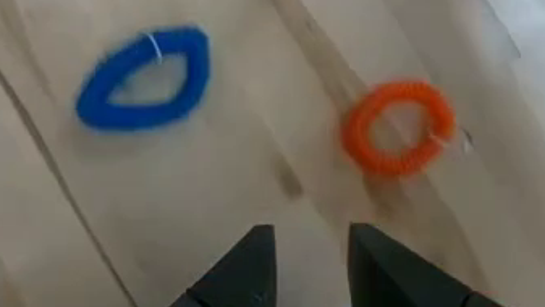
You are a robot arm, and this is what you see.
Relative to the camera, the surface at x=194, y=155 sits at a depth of 225 mm.
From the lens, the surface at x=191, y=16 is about 236 mm away.
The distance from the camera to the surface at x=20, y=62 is 212 mm.
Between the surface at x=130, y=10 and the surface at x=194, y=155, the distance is 69 mm.
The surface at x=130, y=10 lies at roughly 228 mm from the camera.
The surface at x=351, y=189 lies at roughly 241 mm from the camera.
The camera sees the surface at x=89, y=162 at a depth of 213 mm.
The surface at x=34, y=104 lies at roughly 211 mm from the camera.
